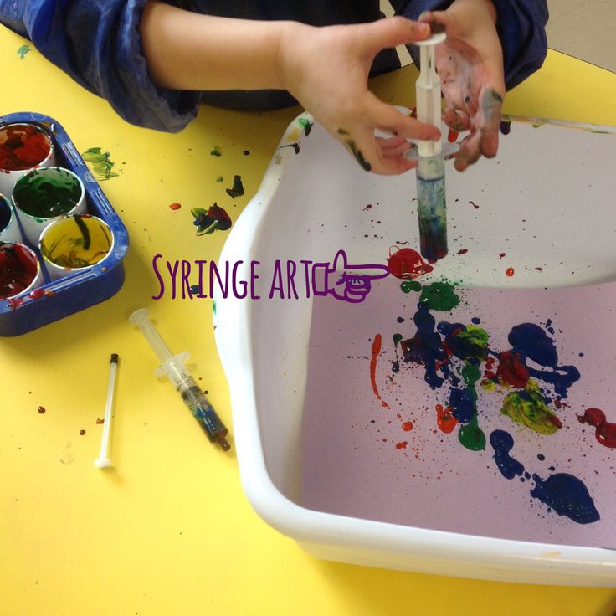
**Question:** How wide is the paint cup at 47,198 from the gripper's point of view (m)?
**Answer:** 0.057 meters.

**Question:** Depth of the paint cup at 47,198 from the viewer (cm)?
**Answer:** 78.2 centimeters.

